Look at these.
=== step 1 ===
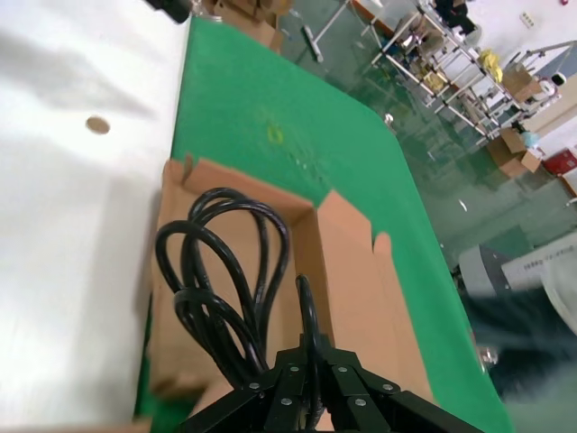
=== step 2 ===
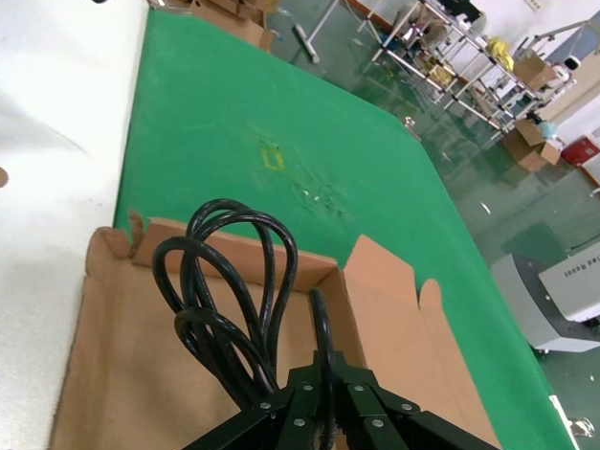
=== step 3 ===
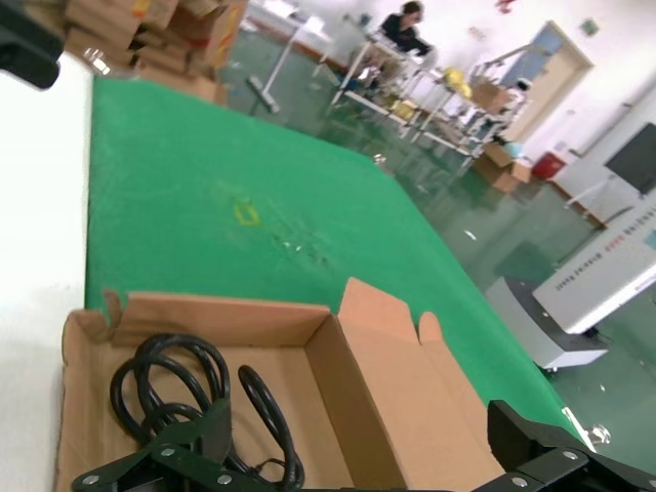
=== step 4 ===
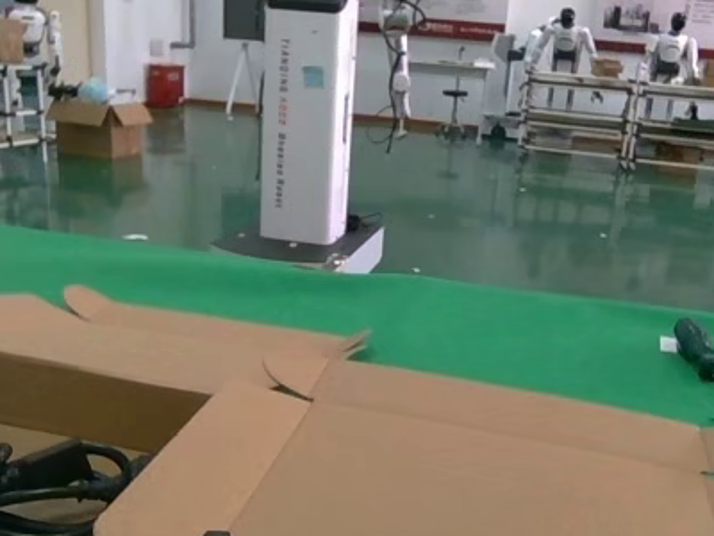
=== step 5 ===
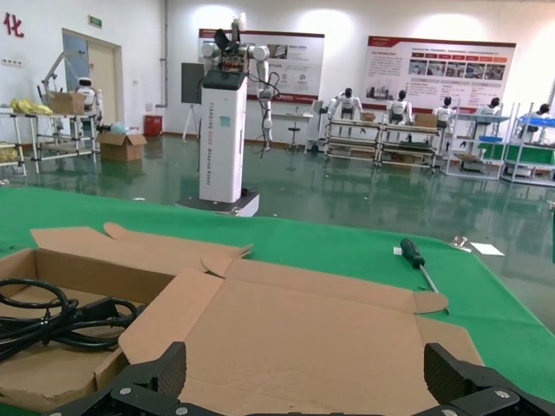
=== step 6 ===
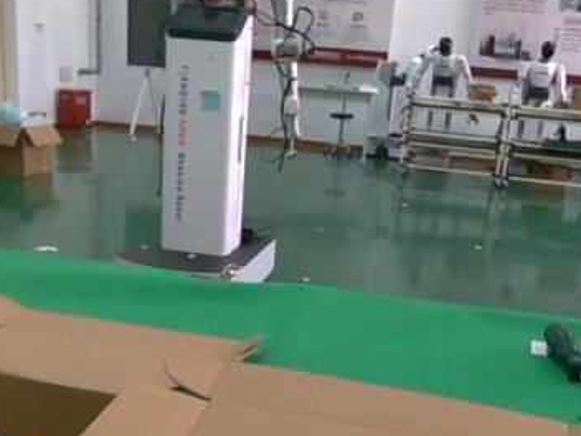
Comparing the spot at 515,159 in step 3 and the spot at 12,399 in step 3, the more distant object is the spot at 515,159 in step 3.
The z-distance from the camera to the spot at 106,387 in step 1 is 29.1 cm.
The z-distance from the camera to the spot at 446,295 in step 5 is 54.9 cm.
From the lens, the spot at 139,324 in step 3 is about 28.4 cm away.
